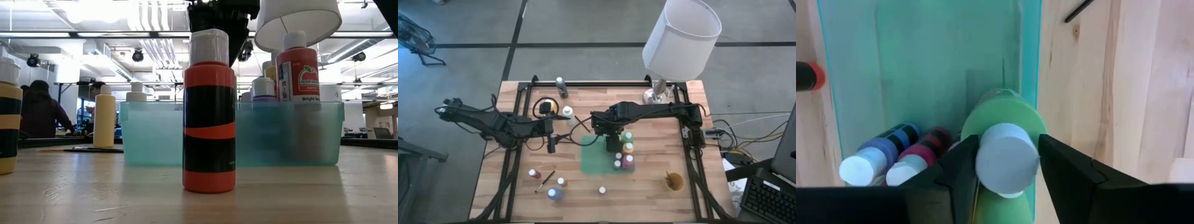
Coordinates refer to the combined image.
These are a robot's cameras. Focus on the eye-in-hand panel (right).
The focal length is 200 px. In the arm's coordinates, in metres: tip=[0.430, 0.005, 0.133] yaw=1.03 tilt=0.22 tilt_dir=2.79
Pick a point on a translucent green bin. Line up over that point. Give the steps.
Translucent green bin: pixel (920, 68)
Where the gripper would land: (1013, 144)
Offset right in the picture ≈ -0.103 m
Offset up in the picture ≈ 0.049 m
Picture right, in the arm's axes = (cos(yaw), sin(yaw)) = (cos(1.03), sin(1.03)) = (0.515, 0.857)
Picture up, in the arm's axes = (-sin(yaw), cos(yaw)) = (-0.857, 0.515)
Move = offset right × picture right + offset up × picture up = -0.103 × (0.515, 0.857) + 0.049 × (-0.857, 0.515) = (-0.095, -0.063) m
New position = tip + move = (0.430, 0.005) + (-0.095, -0.063) = (0.335, -0.058) m
Length of the move = √((-0.095)² + (-0.063)²) = 0.114 m
Lined up already (within 0.02 m)? 0.114 ≥ 0.02, so no
